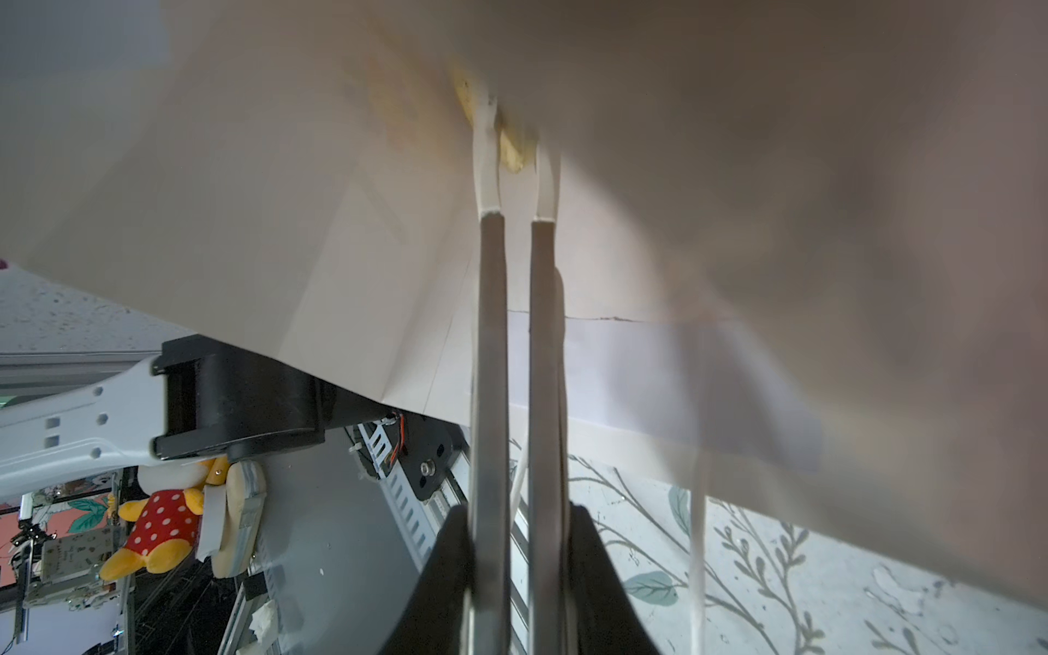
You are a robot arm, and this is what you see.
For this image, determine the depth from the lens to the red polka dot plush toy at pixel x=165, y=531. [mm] 517 millimetres
